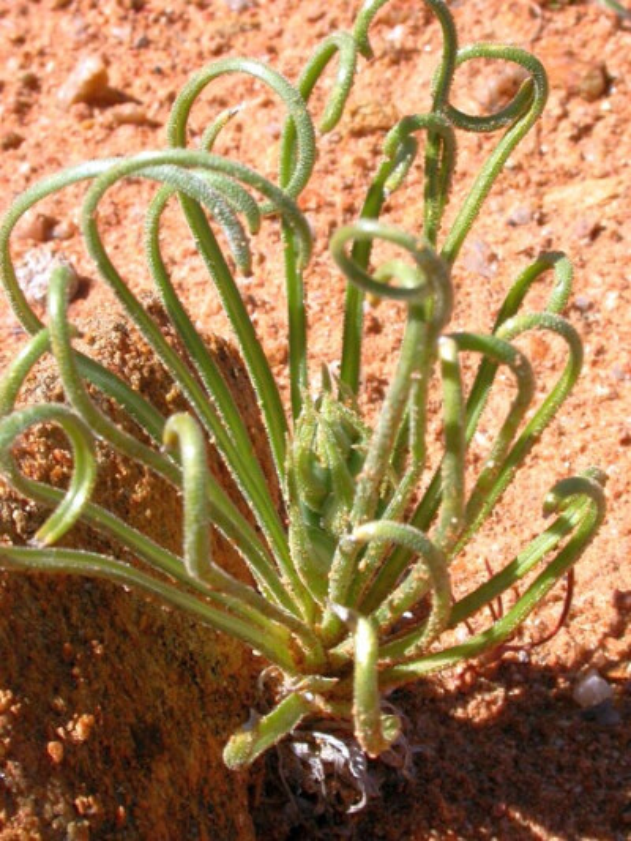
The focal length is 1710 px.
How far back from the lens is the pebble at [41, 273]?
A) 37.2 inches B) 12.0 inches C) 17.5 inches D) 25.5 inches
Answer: B)
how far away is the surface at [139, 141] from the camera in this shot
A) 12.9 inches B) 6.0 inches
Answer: A)
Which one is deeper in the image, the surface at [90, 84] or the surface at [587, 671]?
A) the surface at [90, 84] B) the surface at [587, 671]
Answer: A)
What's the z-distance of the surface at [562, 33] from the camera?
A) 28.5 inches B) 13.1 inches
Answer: B)
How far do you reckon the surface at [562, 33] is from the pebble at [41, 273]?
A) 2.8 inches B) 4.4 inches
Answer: B)
